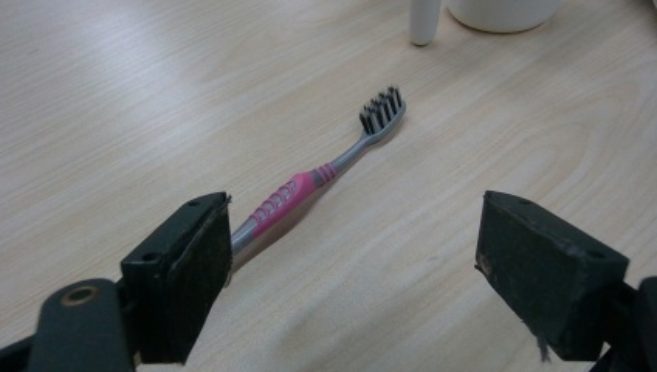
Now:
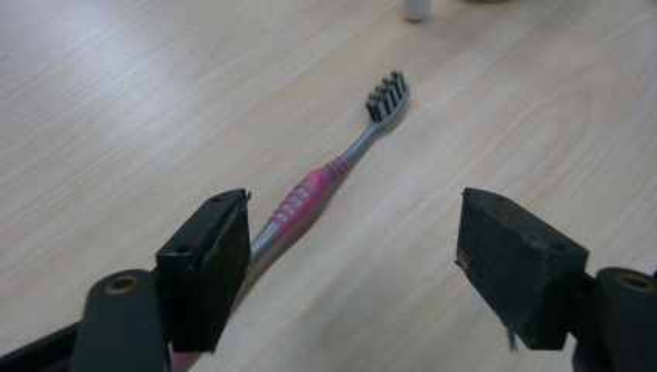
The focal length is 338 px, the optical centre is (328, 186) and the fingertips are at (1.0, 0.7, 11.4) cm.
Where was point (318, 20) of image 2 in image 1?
[327, 39]
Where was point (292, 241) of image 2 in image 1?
[271, 241]
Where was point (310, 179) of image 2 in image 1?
[295, 181]
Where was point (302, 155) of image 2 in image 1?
[293, 160]
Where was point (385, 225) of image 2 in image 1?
[365, 234]
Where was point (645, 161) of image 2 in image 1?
[640, 195]
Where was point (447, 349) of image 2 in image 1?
out of view
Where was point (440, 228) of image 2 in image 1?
[422, 242]
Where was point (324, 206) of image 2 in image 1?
[307, 211]
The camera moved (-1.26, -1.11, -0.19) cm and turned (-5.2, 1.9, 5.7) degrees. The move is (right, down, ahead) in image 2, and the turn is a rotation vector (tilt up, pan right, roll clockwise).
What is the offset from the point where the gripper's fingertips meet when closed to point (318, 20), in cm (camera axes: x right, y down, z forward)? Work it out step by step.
Match in image 1: (327, 39)
Lens distortion: small
Without the rotation = (327, 39) rotated by (5.2, -1.9, -5.7) degrees = (299, 2)
Parallax in x = 299 − 318 = -19 px
Pixels from centre = 299 − 328 = -29 px
Depth = (focal length × move right − pixels from centre × move ahead) / parallax = (338 × (-1.26) − (-29) × (-0.19)) / (-19) = (-425.88 − 5.51) / (-19) = -431.39 / (-19) = 22.7 cm
Right of the camera = (x − centre x) × depth / focal length = (318 − 328) × 22.7 / 338 = -0.7 cm
Down from the camera = (y − centre y) × depth / focal length = (20 − 186) × 22.7 / 338 = -11.1 cm
Offset = (right, down, depth) − fingertips = (-0.7, -11.1, 22.7) − (1.0, 0.7, 11.4) = (-1.7, -11.8, 11.3) cm
Is that point where the fingertips would close? no
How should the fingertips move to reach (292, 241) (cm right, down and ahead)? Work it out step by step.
Match in image 1: (271, 241)
Lens distortion: small
Without the rotation = (271, 241) rotated by (5.2, -1.9, -5.7) degrees = (264, 216)
Parallax in x = 264 − 292 = -28 px
Pixels from centre = 264 − 328 = -64 px
Depth = (focal length × move right − pixels from centre × move ahead) / parallax = (338 × (-1.26) − (-64) × (-0.19)) / (-28) = (-425.88 − 12.16) / (-28) = -438.04 / (-28) = 15.6 cm
Right of the camera = (x − centre x) × depth / focal length = (292 − 328) × 15.6 / 338 = -1.7 cm
Down from the camera = (y − centre y) × depth / focal length = (241 − 186) × 15.6 / 338 = 2.5 cm
Offset = (right, down, depth) − fingertips = (-1.7, 2.5, 15.6) − (1.0, 0.7, 11.4) = (-2.7, 1.8, 4.2) cm
Is that point where the fingertips would close? no
